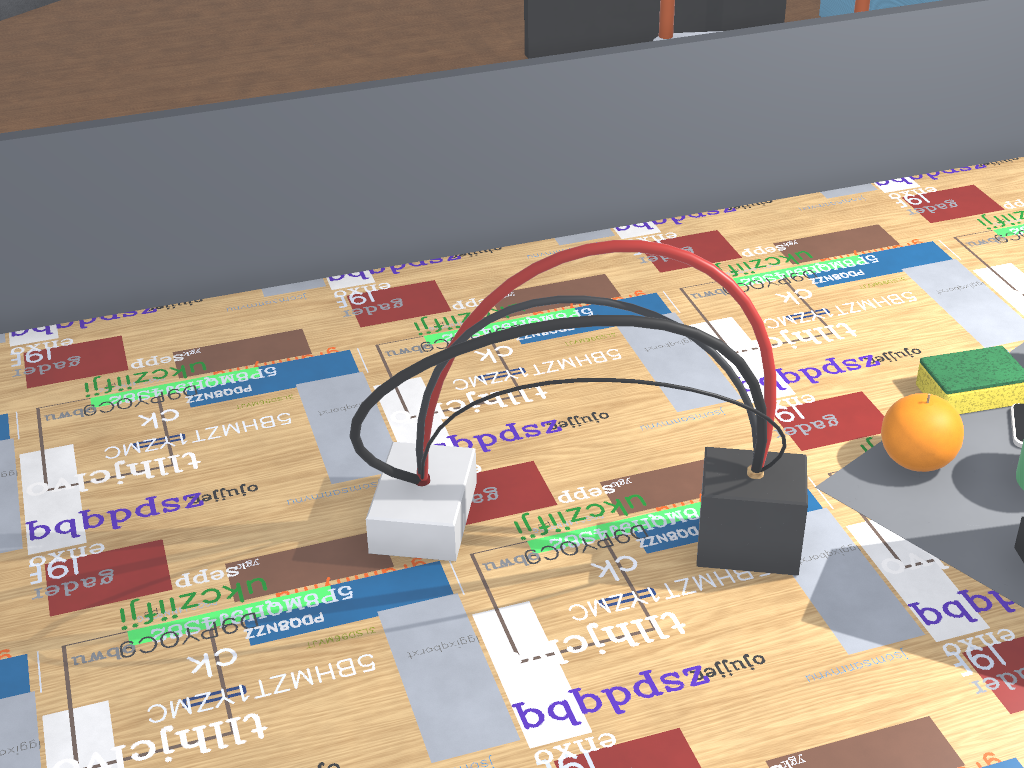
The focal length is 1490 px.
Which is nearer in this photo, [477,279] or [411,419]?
[411,419]

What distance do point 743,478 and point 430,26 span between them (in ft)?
9.85

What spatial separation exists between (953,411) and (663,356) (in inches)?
13.59

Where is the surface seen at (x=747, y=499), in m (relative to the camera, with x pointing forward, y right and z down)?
(1.350, 0.214, 0.105)

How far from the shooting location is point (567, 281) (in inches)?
72.16

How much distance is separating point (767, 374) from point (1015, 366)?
0.41 m

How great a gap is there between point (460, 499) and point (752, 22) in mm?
2974

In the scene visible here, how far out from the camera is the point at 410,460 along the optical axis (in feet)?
4.82

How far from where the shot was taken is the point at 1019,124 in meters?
2.06

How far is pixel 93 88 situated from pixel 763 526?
292.5 centimetres

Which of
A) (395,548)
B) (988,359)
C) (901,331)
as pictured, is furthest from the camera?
(901,331)

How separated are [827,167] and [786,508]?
2.568 ft

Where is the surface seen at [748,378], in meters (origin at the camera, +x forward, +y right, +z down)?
(1.293, 0.206, -0.005)

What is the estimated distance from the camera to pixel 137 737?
124.3cm

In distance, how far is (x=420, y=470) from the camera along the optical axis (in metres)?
1.43

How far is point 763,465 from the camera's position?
137.3 centimetres

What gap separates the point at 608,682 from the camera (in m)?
1.29

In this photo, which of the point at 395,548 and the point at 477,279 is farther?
the point at 477,279

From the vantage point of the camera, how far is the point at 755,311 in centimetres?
132.6

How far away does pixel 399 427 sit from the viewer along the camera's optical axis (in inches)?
62.68

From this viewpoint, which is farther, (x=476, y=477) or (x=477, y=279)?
(x=477, y=279)

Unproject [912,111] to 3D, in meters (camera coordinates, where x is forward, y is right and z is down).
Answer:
(1.989, 0.536, -0.365)

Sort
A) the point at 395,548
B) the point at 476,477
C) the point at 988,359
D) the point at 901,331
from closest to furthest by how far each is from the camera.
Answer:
the point at 395,548 → the point at 476,477 → the point at 988,359 → the point at 901,331
